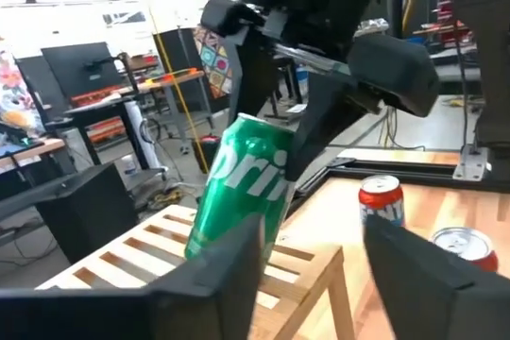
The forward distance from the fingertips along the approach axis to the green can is 10 centimeters.
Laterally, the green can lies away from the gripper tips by 4 centimeters left.
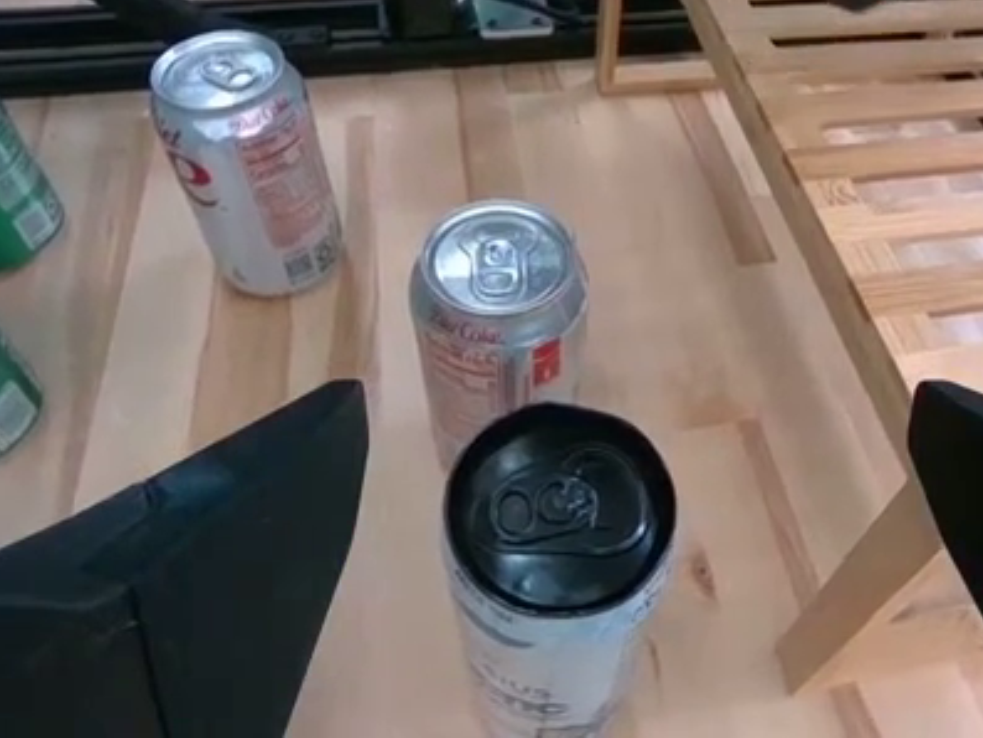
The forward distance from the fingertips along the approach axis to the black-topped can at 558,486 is 7 centimeters.
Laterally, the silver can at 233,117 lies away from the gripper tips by 16 centimeters left.
